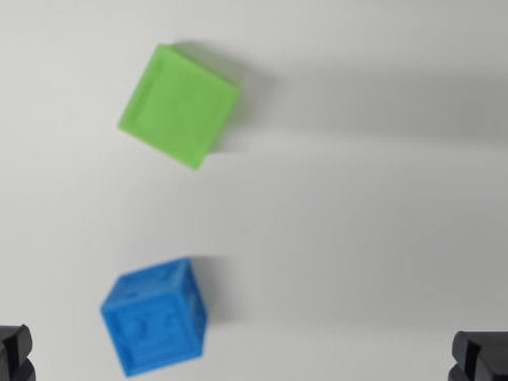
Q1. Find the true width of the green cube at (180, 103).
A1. 5.3 centimeters or so.

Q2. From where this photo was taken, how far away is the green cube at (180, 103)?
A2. Maybe 30.7 centimeters.

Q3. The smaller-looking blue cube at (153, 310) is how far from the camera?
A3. Estimated at 33.9 centimeters.

